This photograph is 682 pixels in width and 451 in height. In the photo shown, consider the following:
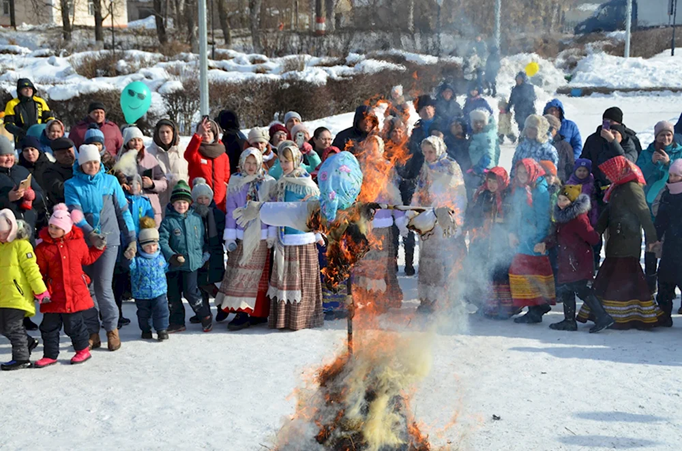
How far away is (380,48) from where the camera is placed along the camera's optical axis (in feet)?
56.5

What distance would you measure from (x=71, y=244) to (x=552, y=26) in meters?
9.35

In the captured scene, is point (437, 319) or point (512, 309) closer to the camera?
point (437, 319)

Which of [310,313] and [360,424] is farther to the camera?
[310,313]

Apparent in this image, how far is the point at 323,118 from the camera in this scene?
19500mm

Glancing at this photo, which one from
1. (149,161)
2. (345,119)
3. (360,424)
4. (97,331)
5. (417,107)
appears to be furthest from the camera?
(345,119)

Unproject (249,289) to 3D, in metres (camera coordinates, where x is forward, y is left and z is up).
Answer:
(6.96, 0.83, -0.58)

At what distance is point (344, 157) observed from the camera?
3.27 metres

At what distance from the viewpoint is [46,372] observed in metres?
5.81

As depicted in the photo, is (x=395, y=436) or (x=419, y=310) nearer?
(x=395, y=436)

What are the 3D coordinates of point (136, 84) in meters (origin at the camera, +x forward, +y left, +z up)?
(8.65, 2.31, 1.59)

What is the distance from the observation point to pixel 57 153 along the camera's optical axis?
282 inches

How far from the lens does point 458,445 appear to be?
4.34 m

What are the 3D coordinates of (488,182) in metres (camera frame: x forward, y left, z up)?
(7.13, -1.38, 0.40)

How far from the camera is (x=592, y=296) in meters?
6.79

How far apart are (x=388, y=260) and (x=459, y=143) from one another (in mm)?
1887

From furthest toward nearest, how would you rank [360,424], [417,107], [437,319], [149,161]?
[417,107] > [149,161] > [437,319] > [360,424]

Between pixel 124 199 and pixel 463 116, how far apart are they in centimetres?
418

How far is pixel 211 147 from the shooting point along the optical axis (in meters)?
7.88

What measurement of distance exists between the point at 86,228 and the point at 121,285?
3.57ft

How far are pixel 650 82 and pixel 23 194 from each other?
91.8ft

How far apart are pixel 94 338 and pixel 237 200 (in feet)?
5.58

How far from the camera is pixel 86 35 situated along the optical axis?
39781 mm
